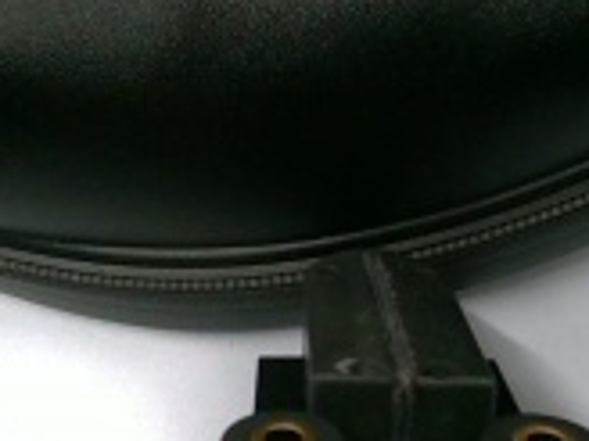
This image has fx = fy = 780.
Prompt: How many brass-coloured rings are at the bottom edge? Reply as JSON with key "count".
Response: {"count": 2}

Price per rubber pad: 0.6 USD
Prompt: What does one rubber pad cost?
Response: One rubber pad costs 0.6 USD.

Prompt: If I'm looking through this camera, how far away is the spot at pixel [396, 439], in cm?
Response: 7.6 cm

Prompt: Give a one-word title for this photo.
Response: Closeup

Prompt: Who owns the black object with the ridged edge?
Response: Can't tell from the photo.

